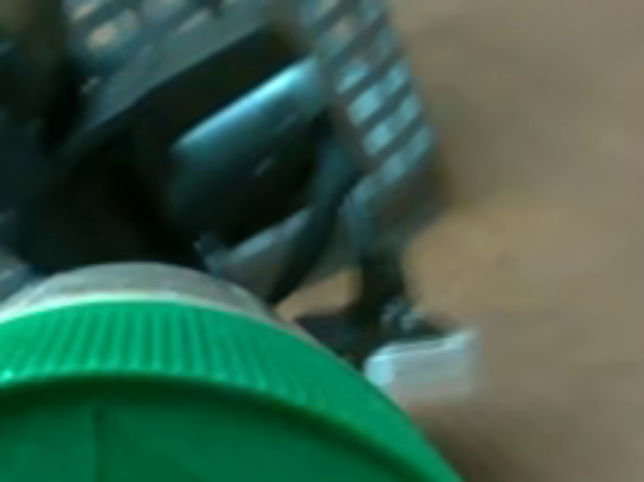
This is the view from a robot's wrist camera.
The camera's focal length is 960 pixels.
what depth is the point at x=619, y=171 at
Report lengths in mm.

Maybe 622 mm.

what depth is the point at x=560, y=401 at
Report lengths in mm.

That's 471 mm.

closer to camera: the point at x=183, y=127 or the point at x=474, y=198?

The nearer one is the point at x=183, y=127.

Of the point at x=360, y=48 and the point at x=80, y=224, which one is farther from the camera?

The point at x=360, y=48, by depth.

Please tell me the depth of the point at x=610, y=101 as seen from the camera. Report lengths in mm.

Depth: 703 mm.

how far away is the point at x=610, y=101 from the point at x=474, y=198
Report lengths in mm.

About 116 mm apart.

